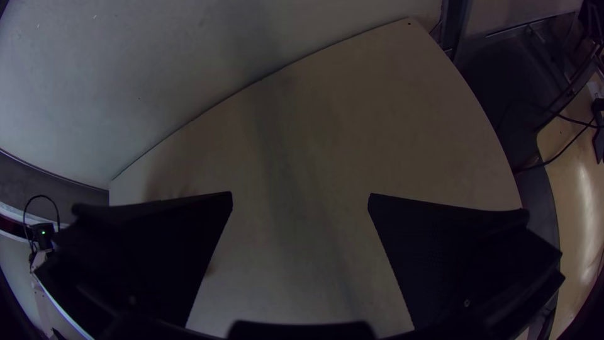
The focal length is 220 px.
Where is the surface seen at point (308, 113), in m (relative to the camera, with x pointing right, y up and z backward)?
(0.014, 0.054, -0.385)

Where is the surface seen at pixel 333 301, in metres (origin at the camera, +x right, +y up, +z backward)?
(0.051, -0.247, -0.269)

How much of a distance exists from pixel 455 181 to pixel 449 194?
0.072 ft

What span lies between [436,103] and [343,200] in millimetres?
222

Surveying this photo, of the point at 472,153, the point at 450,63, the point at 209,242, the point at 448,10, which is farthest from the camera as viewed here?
the point at 448,10

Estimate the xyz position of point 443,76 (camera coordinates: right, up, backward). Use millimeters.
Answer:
(252, 119, -309)

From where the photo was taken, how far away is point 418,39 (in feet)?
1.139

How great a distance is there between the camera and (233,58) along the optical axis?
1.324 feet

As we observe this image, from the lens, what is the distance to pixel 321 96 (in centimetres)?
38.6

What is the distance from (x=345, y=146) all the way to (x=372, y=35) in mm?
243

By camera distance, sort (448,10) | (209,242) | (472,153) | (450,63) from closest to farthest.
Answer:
1. (209,242)
2. (472,153)
3. (450,63)
4. (448,10)

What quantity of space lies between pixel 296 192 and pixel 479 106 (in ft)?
1.147

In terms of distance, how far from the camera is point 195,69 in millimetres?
396

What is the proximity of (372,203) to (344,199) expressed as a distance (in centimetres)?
22.8

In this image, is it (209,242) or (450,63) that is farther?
(450,63)

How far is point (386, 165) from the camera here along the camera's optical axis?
1.017 ft

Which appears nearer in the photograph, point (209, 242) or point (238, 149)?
point (209, 242)

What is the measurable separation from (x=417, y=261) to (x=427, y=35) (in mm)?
439

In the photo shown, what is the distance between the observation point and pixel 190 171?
453mm

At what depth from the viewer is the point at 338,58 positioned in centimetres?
40.0

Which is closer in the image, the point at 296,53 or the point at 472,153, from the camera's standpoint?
the point at 472,153

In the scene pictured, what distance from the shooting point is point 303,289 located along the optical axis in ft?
0.954

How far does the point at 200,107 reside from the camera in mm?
501
